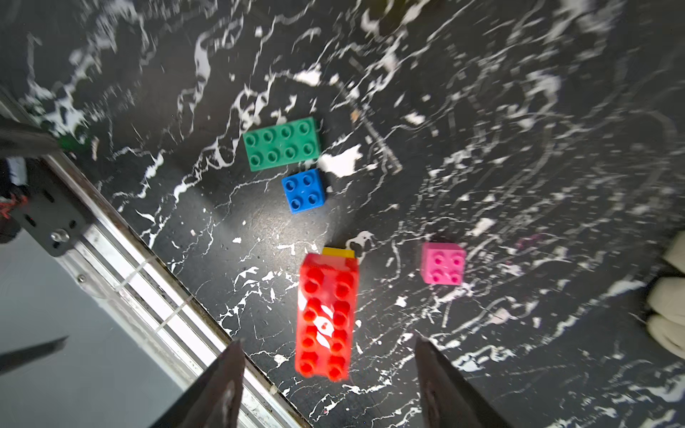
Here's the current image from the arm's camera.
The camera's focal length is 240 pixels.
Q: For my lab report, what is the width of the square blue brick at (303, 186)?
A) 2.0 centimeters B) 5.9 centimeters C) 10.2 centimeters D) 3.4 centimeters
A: D) 3.4 centimeters
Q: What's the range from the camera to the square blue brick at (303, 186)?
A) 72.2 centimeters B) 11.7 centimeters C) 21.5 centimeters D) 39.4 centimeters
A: C) 21.5 centimeters
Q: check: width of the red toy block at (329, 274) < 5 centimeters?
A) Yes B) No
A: A) Yes
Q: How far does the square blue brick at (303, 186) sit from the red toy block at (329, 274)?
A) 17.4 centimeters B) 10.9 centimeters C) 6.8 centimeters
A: B) 10.9 centimeters
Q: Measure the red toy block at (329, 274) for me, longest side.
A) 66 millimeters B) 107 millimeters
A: A) 66 millimeters
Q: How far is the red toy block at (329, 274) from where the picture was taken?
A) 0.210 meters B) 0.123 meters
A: B) 0.123 meters
